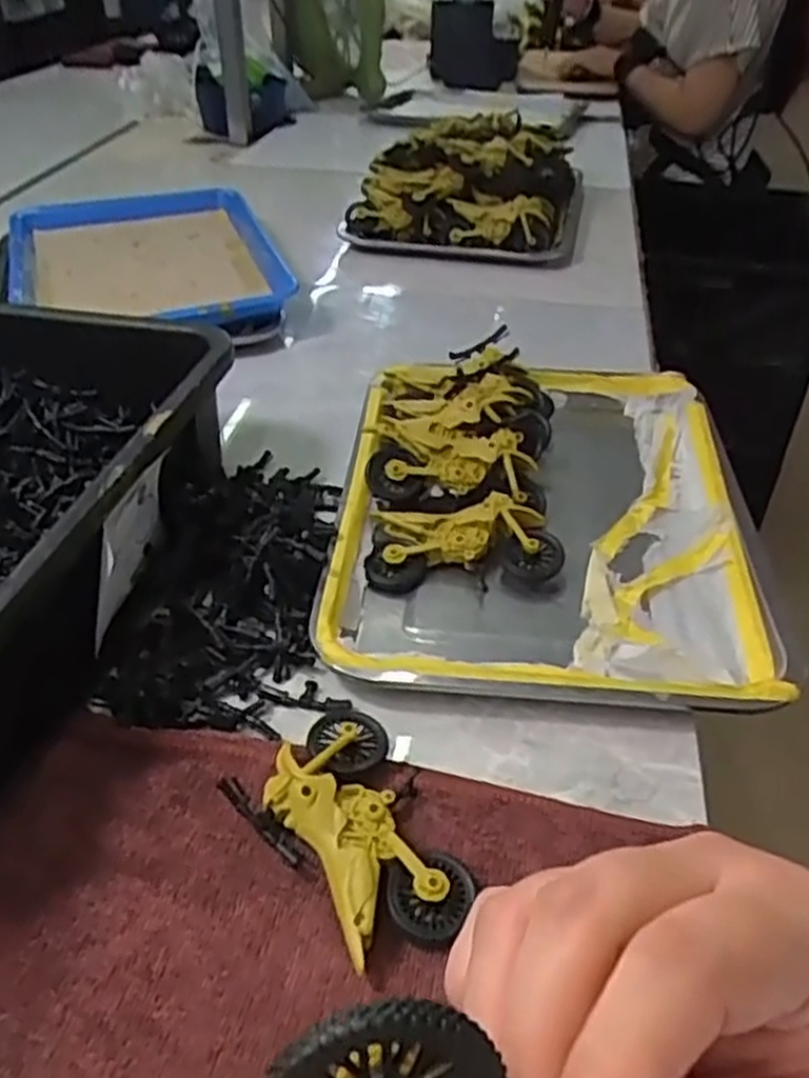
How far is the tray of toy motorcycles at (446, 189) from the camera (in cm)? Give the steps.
Opposite edges: (364, 177), (581, 196)
Real span ≈ 25.5 cm
Span in pixels = √((581 − 364)² + (196 − 177)²) = 218 px
Focal length ≈ 840 px
Distance = focal length × real span ÷ span in pixels = 840 × 25.5 ÷ 218 = 98.3 cm
